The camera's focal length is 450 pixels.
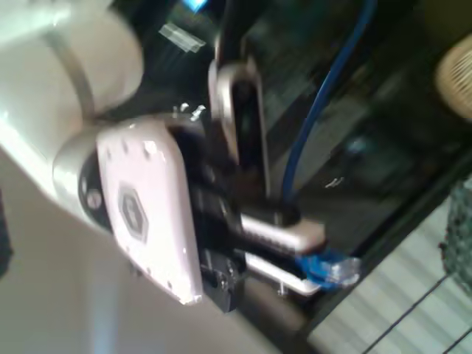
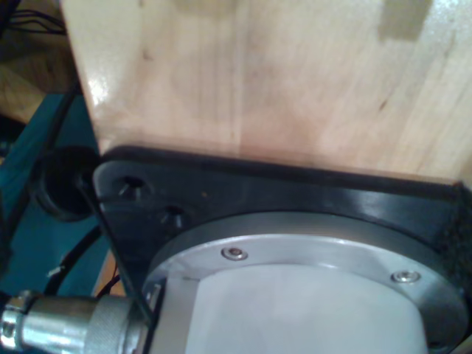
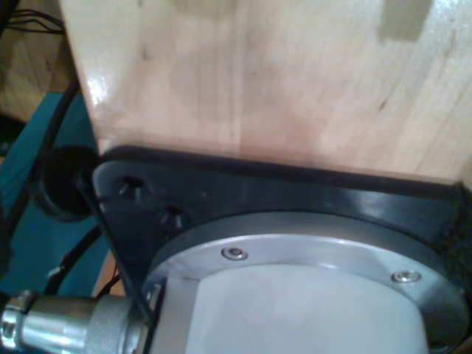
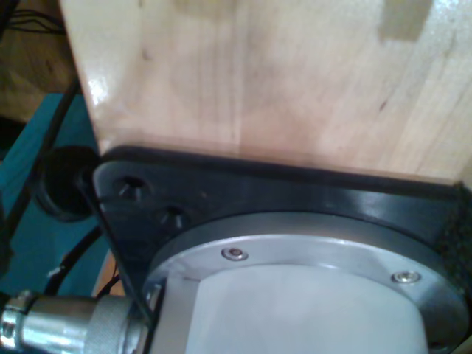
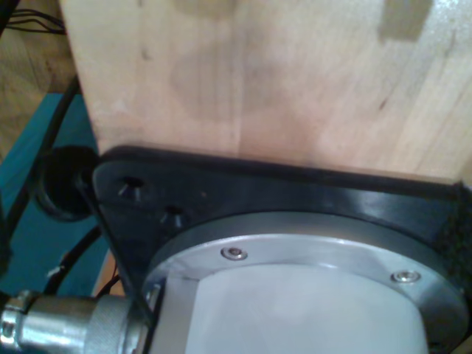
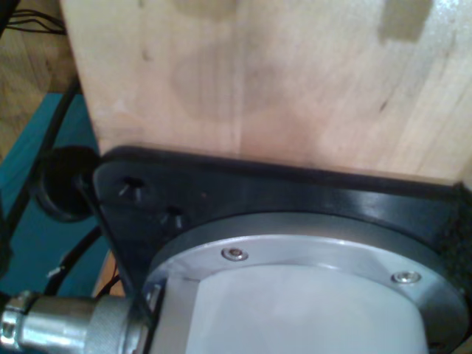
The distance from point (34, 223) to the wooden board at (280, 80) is 2.8 feet.
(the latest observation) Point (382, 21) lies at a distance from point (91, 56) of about 0.2 feet.
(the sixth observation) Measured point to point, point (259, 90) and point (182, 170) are 0.1 feet apart.
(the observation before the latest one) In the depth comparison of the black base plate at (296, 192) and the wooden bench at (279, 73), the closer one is the wooden bench.
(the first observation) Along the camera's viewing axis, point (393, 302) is 6.2 feet out.
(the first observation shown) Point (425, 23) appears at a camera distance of 7.4 feet.
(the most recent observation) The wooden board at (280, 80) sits 0.4 feet from the camera.
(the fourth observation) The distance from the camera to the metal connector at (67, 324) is 0.5 feet.
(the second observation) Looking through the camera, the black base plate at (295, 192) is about 0.4 feet away.
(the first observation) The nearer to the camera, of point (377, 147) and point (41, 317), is point (41, 317).
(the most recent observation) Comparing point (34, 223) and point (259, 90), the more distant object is point (34, 223).
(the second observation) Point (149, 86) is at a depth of 0.4 feet.
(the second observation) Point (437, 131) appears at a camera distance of 0.4 feet.
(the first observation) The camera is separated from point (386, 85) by 7.6 feet.
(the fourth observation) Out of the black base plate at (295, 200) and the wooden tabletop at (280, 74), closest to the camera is the wooden tabletop.
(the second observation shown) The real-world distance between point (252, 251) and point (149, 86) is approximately 0.2 feet.
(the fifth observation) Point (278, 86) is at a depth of 0.4 feet.
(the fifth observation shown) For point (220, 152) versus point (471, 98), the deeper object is point (220, 152).
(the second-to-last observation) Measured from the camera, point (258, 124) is 0.4 feet away.
